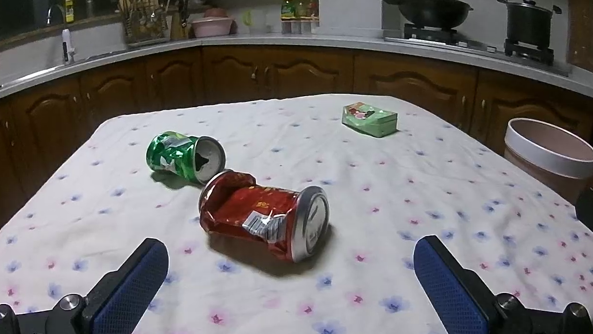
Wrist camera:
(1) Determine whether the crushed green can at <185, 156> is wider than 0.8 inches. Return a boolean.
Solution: true
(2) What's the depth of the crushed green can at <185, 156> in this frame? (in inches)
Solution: Looks like 12 inches.
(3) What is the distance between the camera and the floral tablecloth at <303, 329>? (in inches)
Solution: I'd say 6 inches.
